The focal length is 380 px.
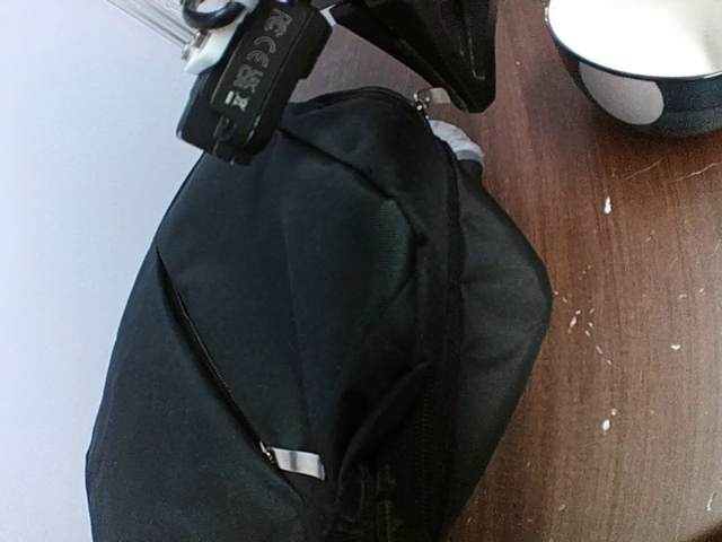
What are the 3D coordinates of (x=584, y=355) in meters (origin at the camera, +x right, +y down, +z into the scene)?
(0.096, 0.033, 0.150)

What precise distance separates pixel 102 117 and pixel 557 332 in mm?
613

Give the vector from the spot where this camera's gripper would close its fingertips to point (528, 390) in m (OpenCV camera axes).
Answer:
(0.072, -0.003, 0.068)

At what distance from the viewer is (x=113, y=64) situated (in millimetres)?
434

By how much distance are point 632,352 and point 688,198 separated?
0.081m

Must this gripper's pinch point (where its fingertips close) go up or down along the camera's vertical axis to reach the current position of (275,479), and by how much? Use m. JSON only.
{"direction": "down", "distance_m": 0.036}

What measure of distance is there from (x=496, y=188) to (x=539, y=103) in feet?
0.219

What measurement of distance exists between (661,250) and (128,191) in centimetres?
59.5

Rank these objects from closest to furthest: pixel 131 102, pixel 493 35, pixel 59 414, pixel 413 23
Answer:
pixel 413 23
pixel 493 35
pixel 59 414
pixel 131 102

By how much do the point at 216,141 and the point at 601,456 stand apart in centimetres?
18.3

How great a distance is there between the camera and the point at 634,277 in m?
0.145

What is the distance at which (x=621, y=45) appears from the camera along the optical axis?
115 mm

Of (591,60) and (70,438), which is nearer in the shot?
(591,60)

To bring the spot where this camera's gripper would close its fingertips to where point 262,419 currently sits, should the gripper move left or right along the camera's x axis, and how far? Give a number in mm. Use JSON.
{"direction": "left", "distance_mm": 51}

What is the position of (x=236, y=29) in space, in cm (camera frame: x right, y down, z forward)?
(-3.5, -6.5, 7.9)

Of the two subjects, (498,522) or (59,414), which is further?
(59,414)

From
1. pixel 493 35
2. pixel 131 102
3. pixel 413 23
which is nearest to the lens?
pixel 413 23

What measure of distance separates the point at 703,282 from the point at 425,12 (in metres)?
0.158

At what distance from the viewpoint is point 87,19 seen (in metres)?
0.388

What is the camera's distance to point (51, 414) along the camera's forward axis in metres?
0.351

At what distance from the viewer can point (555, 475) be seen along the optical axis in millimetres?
139

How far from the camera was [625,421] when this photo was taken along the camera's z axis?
0.128 meters

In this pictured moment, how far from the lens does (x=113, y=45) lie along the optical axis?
43.1 centimetres

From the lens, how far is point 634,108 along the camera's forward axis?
12.4cm

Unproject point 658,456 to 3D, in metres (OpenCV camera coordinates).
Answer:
(0.118, 0.072, 0.114)

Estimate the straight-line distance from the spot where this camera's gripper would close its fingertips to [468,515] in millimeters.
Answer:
98

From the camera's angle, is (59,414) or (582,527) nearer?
(582,527)
